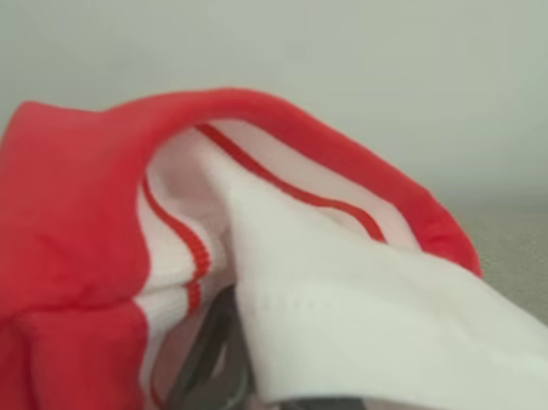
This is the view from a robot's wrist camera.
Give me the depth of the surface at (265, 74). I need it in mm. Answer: About 417 mm.
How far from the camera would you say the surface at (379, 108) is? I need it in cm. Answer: About 46.5 cm.
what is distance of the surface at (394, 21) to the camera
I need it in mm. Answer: About 417 mm.
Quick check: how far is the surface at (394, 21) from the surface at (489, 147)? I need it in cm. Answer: About 17.1 cm.
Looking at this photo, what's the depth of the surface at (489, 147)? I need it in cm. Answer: About 52.6 cm.
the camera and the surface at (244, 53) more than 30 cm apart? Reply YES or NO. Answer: YES.
